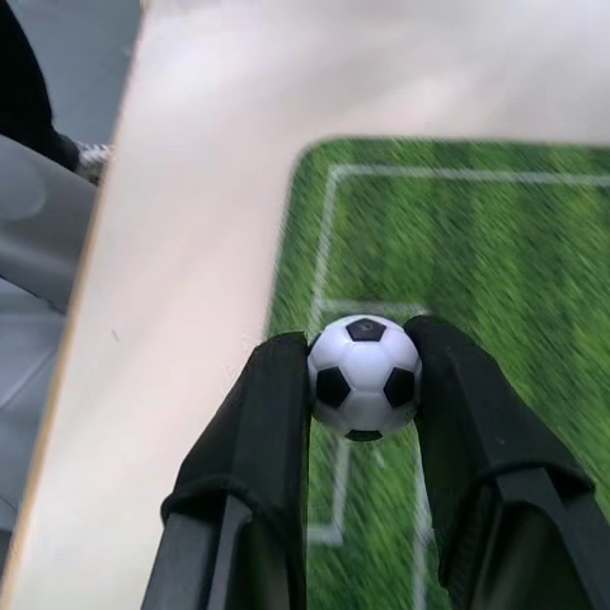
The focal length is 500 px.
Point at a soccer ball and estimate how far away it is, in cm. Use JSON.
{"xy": [366, 378], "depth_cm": 8.3}
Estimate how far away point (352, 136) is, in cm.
15.5
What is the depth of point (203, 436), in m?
0.069
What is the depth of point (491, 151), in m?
0.149
